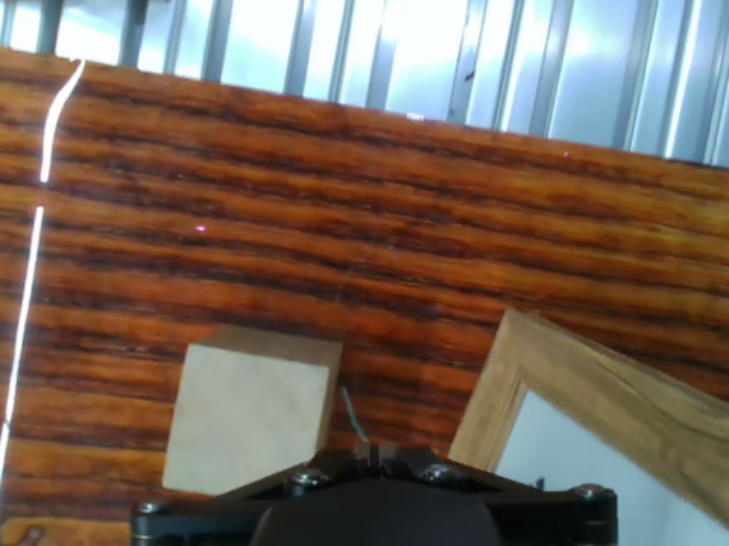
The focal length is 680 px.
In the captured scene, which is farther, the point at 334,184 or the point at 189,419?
the point at 334,184

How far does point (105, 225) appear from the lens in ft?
1.087

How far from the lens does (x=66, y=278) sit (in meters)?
0.333

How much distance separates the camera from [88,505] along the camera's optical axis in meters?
0.339

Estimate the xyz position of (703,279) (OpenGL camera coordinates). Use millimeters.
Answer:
(162, -3, -323)

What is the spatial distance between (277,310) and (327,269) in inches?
1.23

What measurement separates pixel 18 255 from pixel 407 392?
19.6 centimetres

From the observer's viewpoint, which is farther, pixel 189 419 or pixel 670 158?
pixel 670 158

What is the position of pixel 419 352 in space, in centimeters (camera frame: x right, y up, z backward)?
(2.7, -3.8, -33.0)

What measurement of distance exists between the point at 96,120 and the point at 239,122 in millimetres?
67

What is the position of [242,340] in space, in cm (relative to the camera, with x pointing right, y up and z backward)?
(-5.2, -2.9, -29.7)

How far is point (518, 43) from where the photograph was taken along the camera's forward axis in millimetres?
323

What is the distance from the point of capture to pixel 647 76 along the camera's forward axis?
321 millimetres

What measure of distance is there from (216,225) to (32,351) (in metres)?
0.107

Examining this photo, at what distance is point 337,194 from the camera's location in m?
0.327

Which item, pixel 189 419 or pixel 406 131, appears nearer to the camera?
pixel 189 419

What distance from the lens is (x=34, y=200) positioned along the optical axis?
0.332 metres

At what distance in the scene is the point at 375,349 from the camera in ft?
1.084

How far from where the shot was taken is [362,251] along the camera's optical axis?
328mm

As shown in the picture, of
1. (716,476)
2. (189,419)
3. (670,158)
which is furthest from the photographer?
(670,158)

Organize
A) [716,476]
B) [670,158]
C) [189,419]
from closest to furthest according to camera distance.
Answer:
1. [716,476]
2. [189,419]
3. [670,158]

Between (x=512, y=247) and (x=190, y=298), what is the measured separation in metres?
0.156

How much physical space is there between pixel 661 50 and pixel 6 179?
31.5cm
